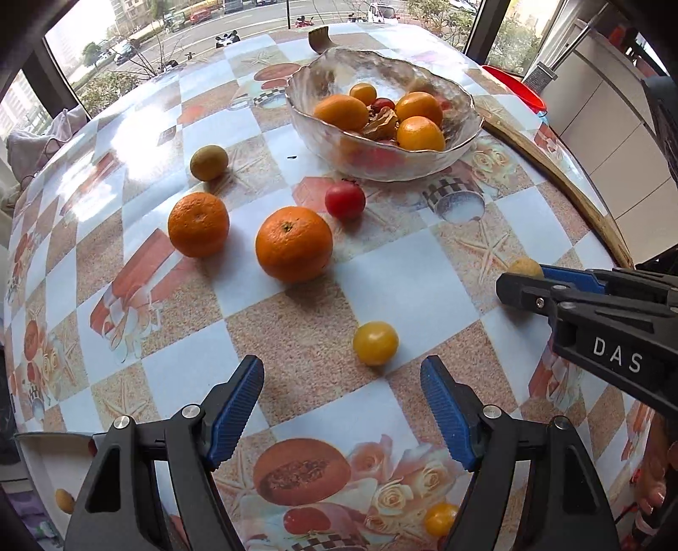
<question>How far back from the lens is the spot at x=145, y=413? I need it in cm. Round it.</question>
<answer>11</answer>
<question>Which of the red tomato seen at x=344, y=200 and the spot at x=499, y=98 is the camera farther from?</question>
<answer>spot at x=499, y=98</answer>
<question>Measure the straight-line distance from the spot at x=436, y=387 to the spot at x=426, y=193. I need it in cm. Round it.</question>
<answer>12</answer>
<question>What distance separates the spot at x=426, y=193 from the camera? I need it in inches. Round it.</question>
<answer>6</answer>
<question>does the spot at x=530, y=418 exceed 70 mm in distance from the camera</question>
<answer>Yep</answer>
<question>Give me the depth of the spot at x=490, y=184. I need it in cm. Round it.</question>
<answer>17</answer>
